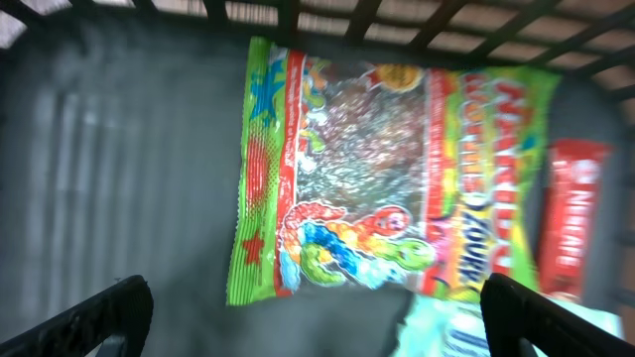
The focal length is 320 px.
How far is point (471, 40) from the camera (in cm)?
16.5
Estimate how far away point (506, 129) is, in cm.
17.2
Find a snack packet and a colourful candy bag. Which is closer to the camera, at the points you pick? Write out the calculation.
Snack packet: at (576, 158), depth ~ 19.2 cm
Colourful candy bag: at (393, 148), depth ~ 16.6 cm
Comparison: 16.6 < 19.2
Closer to the camera: colourful candy bag
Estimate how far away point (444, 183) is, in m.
0.165
